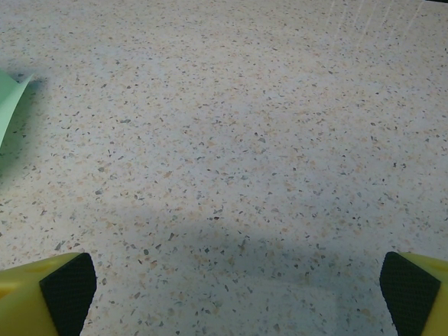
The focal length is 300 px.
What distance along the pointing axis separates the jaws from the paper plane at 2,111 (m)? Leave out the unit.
0.143
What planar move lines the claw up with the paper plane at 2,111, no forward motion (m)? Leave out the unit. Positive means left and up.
(+0.174, +0.005)
